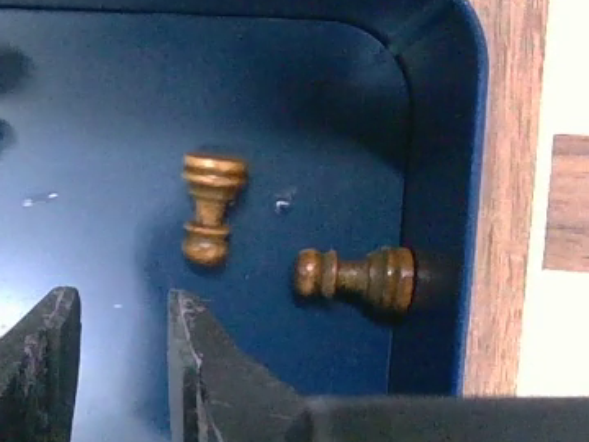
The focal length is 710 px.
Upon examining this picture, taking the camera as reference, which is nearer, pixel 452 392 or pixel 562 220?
pixel 452 392

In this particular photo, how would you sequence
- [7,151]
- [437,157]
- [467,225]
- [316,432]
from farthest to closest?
1. [7,151]
2. [437,157]
3. [467,225]
4. [316,432]

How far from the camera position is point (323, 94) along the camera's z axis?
18.5cm

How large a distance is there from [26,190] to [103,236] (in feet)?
0.079

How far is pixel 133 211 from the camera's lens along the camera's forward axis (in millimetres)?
182

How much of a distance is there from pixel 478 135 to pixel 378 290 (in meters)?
0.055

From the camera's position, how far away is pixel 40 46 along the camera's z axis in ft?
0.582

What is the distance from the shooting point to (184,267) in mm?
184

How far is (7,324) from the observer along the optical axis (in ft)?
0.592

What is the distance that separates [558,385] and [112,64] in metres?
0.130

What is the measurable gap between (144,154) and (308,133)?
4.2 centimetres

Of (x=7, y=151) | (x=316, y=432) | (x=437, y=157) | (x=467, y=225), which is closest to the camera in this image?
(x=316, y=432)

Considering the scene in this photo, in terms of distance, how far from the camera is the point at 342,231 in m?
0.187

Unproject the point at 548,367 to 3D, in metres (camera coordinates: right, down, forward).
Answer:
(0.054, 0.032, 0.170)

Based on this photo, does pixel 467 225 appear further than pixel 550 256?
No

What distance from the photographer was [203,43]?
0.181 metres

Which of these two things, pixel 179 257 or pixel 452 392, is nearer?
pixel 452 392

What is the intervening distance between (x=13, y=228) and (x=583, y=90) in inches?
5.47

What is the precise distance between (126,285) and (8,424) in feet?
0.336

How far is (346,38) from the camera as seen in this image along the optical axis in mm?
184

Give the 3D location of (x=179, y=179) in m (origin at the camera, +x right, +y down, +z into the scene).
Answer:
(-0.030, -0.011, 0.183)

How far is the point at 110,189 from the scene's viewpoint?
0.595 ft

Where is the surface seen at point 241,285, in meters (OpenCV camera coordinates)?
(-0.014, 0.017, 0.185)
